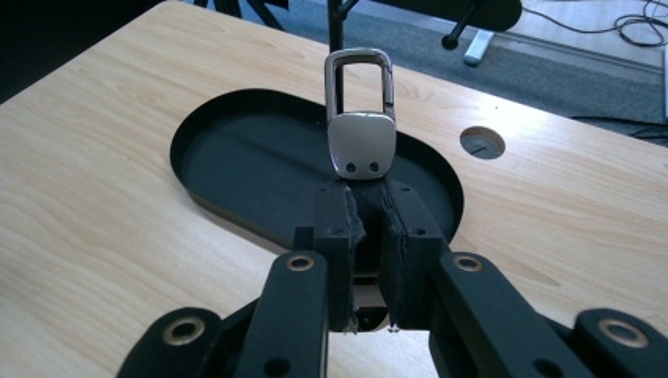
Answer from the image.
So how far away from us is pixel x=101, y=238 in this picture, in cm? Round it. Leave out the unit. 32
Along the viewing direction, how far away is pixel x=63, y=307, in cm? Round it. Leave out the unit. 28
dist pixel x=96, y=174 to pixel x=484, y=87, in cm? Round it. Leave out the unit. 147
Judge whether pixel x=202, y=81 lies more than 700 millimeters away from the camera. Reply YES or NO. NO
